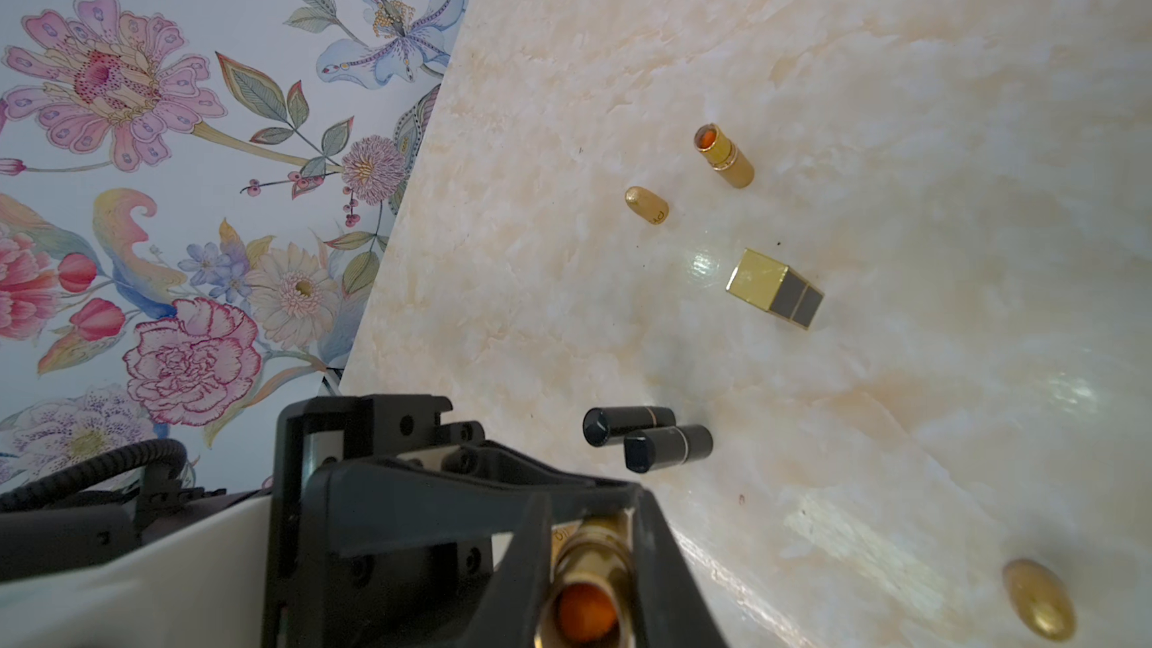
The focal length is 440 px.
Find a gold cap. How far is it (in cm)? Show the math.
Location: (766, 283)
Opposite edges: (765, 310), (787, 265)
Span in pixels = √((787 − 765)² + (310 − 265)²) = 50 px
Physical span ≈ 2.2 cm
Distance from the camera = focal length × physical span / span in pixels = 440 × 2.2 / 50 = 19.4 cm
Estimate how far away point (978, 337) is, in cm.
21.2
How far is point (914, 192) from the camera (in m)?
0.24
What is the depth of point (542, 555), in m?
0.08
